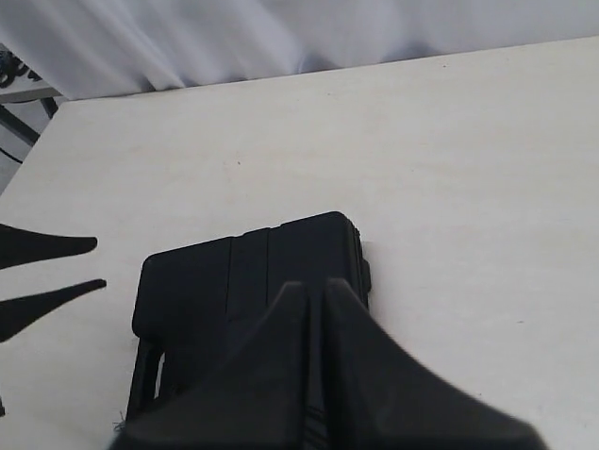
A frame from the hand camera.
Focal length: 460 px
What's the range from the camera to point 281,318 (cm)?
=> 9.3cm
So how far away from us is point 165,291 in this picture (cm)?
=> 42.5cm
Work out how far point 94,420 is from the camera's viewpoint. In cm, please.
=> 46.5cm
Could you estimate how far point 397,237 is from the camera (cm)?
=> 44.5cm
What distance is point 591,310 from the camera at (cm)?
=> 35.3cm
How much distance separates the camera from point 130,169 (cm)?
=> 65.5cm
